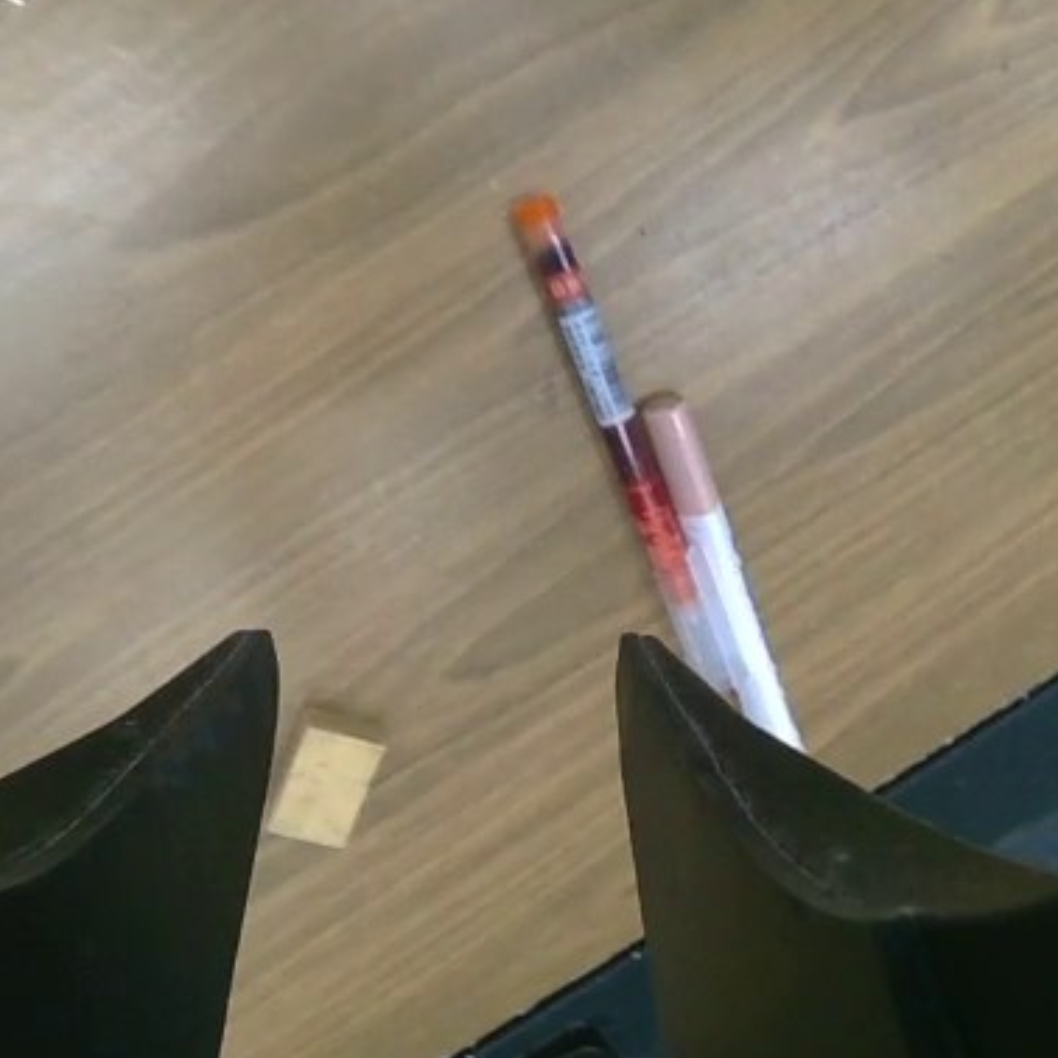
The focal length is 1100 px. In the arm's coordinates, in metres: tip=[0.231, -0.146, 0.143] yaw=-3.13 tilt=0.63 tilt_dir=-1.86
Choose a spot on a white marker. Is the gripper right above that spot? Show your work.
White marker: at (717, 566)
Spot straight below the gripper: (352, 452)
Error right in the picture ~ 0.095 m
Error up in the picture ~ -0.033 m
Picture right, in the arm's axes = (cos(yaw), sin(yaw)) = (cos(-3.13), sin(-3.13)) = (-1.000, -0.012)
Picture up, in the arm's axes = (-sin(yaw), cos(yaw)) = (0.012, -1.000)
Move = error right * picture right + error up * picture up = 0.095 * (-1.000, -0.012) + (-0.033) * (0.012, -1.000) = (-0.095, 0.032) m
Goal = tip + move = (0.231, -0.146) + (-0.095, 0.032) = (0.136, -0.114) m
Length of the move = sqrt((-0.095)**2 + 0.032**2) = 0.100 m
Lined up (within 0.02 m)? 0.100 >= 0.02, so no
